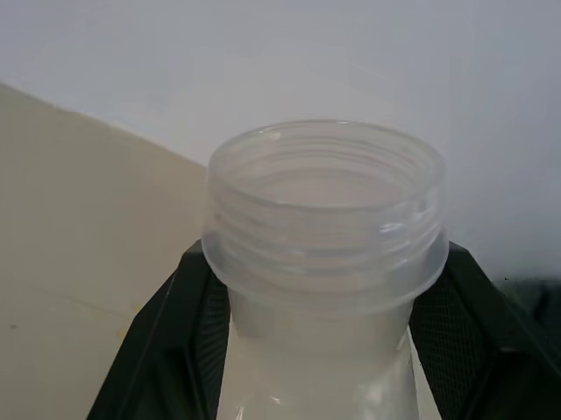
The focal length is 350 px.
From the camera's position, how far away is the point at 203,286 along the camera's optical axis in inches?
2.65

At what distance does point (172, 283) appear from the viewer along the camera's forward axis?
68mm

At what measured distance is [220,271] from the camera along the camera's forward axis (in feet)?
0.240

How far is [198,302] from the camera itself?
0.064 meters

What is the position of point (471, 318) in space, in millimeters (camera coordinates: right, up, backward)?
(35, -20, -62)

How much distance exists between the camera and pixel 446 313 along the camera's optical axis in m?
0.069

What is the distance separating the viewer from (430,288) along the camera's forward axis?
7.4cm

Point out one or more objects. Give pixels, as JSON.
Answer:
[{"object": "emptied flask", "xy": [324, 227]}]

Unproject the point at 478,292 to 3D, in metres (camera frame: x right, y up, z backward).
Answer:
(0.038, -0.016, -0.065)

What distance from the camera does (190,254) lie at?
0.074m

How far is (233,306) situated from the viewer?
0.247 ft
